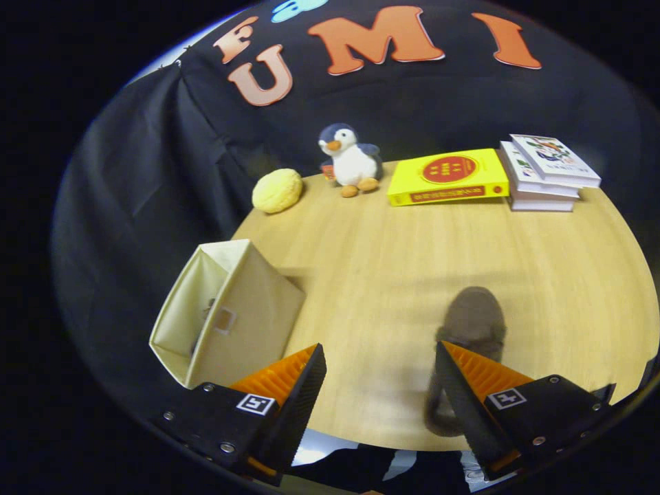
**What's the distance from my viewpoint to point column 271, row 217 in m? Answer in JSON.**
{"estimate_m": 0.681}

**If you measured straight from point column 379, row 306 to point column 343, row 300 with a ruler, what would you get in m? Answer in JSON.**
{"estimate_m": 0.066}

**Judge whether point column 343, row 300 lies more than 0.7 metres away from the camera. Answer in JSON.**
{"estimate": false}

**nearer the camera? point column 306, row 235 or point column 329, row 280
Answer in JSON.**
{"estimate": "point column 329, row 280"}

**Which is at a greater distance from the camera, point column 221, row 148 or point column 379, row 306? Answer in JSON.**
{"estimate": "point column 221, row 148"}

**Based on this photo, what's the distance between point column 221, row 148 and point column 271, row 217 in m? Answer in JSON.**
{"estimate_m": 0.626}

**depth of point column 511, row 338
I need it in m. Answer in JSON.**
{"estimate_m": 0.199}

